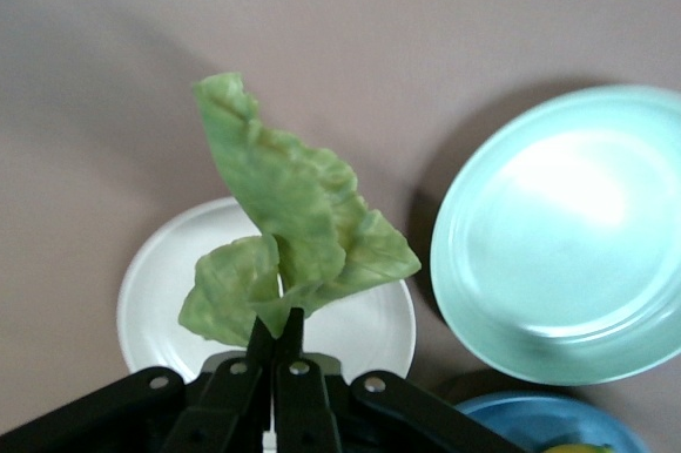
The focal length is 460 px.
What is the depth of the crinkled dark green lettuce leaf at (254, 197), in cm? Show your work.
Real span ≈ 8.1 cm
Endpoints: (201, 81), (309, 314)
Span in the image = √((309 − 201)² + (314 − 81)²) = 257 px
Depth = focal length × real span ÷ span in the image = 460 × 8.1 ÷ 257 = 14.5 cm
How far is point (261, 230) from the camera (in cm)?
14.6
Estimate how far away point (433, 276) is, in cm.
28.4
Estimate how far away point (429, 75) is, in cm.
27.7
